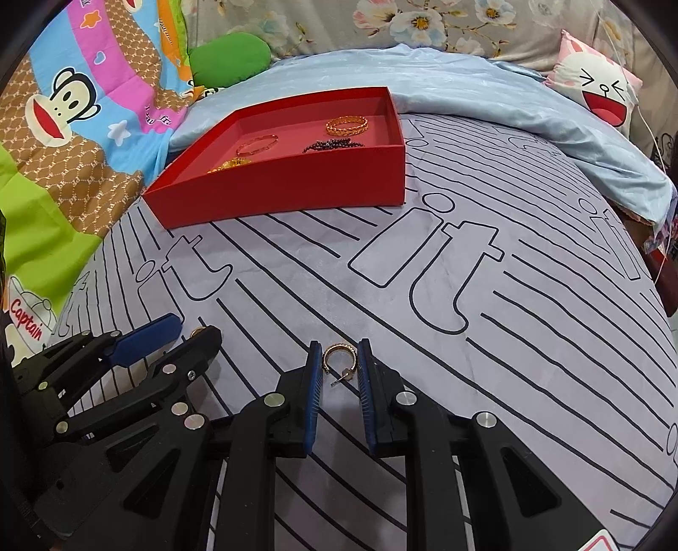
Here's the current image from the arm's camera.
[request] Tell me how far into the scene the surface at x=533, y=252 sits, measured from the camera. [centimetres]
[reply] 14.7 cm
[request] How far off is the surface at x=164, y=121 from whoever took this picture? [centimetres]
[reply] 41.4 cm
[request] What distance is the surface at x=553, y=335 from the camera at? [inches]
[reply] 4.4 in
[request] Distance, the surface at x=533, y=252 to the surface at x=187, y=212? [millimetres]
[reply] 288 mm
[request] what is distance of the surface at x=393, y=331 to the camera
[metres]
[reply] 0.134 m
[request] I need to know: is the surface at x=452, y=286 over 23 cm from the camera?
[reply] no
